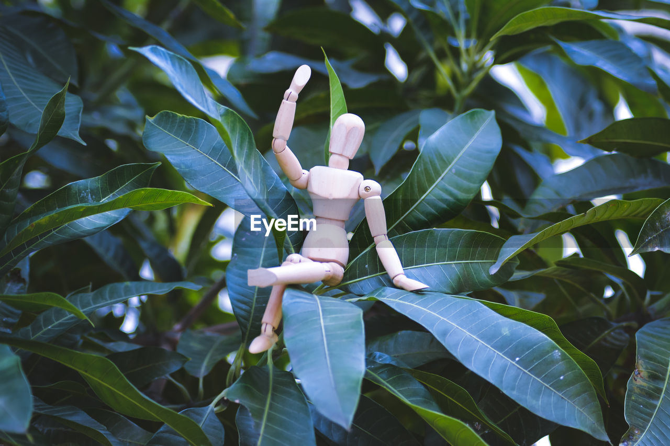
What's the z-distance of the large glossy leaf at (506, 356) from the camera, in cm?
38.0 cm.
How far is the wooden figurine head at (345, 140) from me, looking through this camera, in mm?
427 mm.
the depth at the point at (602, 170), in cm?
55.4 cm.
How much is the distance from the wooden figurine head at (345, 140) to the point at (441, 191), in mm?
84 mm.
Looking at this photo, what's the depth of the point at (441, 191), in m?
0.463 m.
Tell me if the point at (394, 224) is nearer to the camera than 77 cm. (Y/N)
Y.
